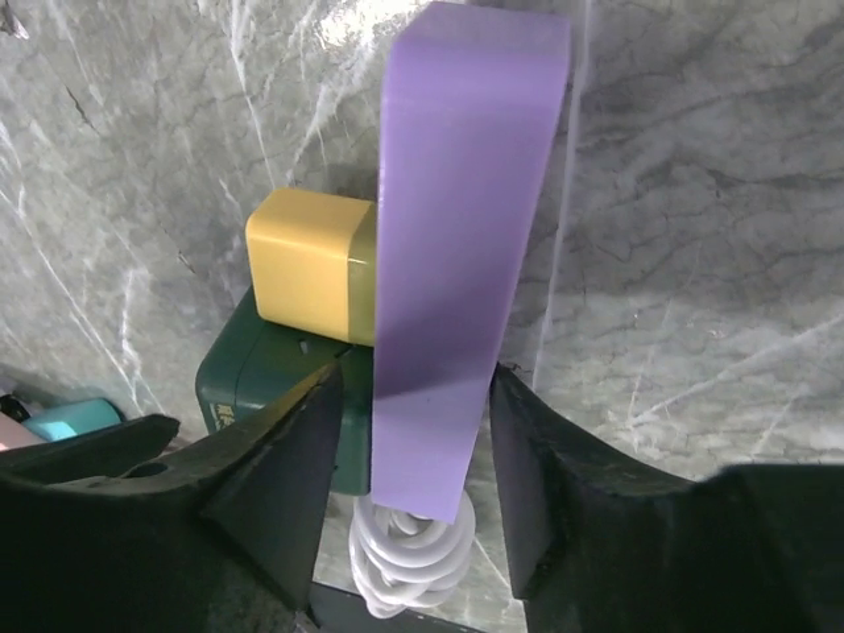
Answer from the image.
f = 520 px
1. What distance separates the yellow block at pixel x=303, y=234 from the camera? Give it in inches.
5.7
2. Give the horizontal offset in the image from the fingertips to the yellow block at pixel x=303, y=234. Give it in inches. Use signs: + is right.
-1.2
